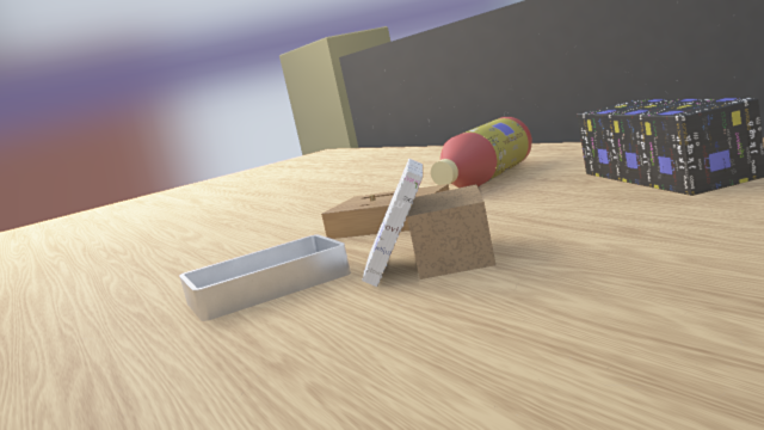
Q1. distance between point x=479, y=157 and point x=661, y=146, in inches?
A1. 9.8

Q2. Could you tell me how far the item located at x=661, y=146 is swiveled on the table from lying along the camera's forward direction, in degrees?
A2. 8

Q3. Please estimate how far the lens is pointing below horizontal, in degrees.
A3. 11

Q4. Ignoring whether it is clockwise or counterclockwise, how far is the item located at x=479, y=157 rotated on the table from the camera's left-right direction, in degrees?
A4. 58

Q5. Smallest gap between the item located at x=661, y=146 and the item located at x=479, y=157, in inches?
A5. 4.3

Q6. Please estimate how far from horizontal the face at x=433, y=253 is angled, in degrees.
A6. 90

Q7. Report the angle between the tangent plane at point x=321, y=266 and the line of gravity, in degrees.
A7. 0

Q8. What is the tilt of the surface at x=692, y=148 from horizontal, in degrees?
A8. 90

